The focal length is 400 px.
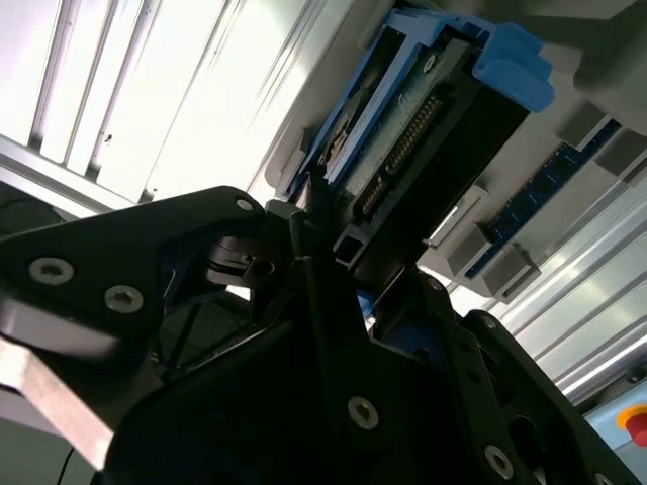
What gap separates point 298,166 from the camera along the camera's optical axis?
0.810 ft

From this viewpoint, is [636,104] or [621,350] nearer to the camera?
[636,104]

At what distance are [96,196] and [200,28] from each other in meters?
0.145

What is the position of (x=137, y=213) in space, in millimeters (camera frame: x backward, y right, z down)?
(-88, -40, -6)

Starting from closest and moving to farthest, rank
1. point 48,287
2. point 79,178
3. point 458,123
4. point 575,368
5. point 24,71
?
point 48,287 < point 458,123 < point 24,71 < point 79,178 < point 575,368

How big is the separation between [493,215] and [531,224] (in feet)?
0.097

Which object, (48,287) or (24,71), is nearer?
(48,287)

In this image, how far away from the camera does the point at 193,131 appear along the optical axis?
0.268 m

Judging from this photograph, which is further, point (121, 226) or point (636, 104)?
point (636, 104)

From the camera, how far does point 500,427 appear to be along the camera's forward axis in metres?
0.075

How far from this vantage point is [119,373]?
66 mm

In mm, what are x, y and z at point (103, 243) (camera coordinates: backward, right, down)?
(-76, -42, 0)

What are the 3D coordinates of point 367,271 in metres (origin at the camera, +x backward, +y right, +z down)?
(-0.126, 0.014, 0.010)

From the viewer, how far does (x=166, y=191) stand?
29.2 centimetres

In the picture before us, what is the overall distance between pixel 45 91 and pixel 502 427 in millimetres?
309

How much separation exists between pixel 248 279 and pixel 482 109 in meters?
0.075

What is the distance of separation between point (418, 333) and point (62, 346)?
0.080m

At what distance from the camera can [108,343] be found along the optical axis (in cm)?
6.2

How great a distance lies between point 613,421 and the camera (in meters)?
0.360

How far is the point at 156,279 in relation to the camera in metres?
0.074

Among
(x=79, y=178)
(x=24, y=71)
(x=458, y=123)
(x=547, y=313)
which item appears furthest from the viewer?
(x=547, y=313)

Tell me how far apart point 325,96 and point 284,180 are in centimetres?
5.8

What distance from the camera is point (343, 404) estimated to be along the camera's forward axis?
0.064m
